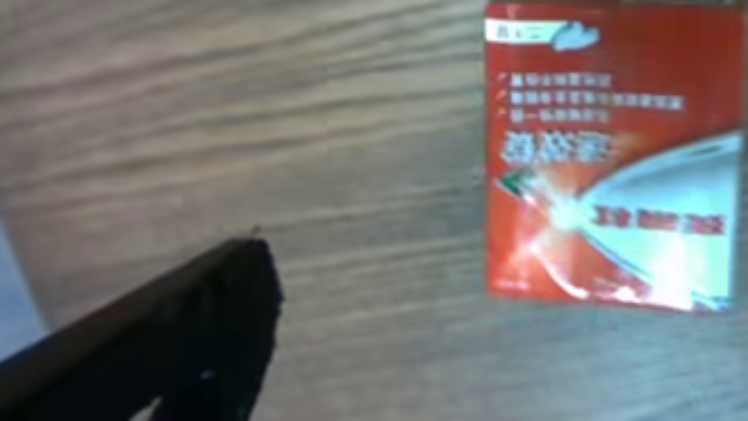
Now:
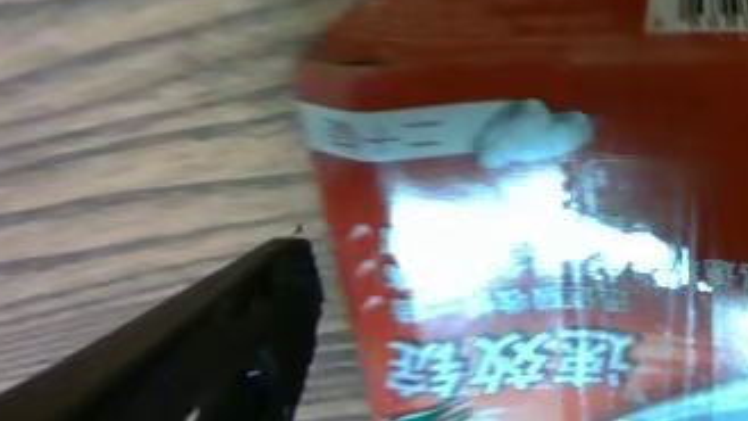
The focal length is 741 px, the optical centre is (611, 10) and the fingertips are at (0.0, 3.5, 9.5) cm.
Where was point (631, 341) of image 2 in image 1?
[609, 137]
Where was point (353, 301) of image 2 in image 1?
[492, 112]
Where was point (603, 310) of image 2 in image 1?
[598, 121]
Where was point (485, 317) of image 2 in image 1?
[548, 121]
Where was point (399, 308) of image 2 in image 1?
[512, 114]
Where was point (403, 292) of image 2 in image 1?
[515, 105]
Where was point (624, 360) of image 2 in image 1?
[605, 147]
